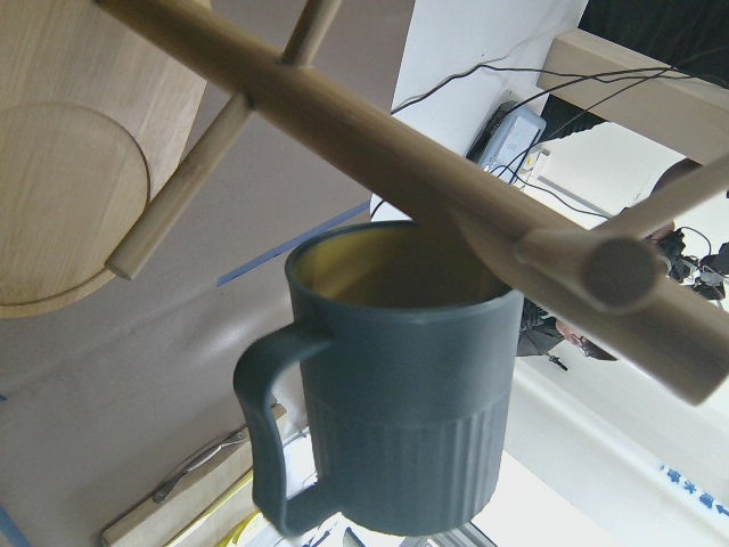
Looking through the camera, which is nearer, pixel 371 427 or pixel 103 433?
pixel 371 427

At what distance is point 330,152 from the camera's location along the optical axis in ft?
0.61

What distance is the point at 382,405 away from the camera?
168 mm

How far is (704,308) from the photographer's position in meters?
0.14

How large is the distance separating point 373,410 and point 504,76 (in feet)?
2.53

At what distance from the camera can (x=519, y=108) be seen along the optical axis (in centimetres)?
89.4

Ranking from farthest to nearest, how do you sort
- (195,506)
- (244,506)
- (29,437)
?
(244,506)
(195,506)
(29,437)

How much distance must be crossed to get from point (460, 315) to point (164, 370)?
35.7 centimetres

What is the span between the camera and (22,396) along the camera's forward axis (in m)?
0.35

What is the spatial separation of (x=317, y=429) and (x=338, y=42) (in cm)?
32.1

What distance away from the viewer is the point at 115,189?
0.31m

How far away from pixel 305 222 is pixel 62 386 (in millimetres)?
239

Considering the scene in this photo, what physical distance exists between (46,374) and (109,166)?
6.02 inches

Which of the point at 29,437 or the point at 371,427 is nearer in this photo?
the point at 371,427

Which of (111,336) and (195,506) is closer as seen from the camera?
(111,336)

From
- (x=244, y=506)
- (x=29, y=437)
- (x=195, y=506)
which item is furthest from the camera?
(x=244, y=506)

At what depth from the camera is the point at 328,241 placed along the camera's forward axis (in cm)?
20.6

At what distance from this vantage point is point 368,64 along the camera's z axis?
0.45 meters

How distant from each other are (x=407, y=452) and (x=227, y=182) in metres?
0.28

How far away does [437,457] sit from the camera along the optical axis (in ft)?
0.57

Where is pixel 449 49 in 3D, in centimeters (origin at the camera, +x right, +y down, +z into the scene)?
(10.5, -28.0, 65.5)

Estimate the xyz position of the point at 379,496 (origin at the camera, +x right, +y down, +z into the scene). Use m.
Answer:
(0.005, 0.076, 0.181)

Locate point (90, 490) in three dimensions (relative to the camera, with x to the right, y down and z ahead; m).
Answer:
(-0.234, 0.183, 0.449)
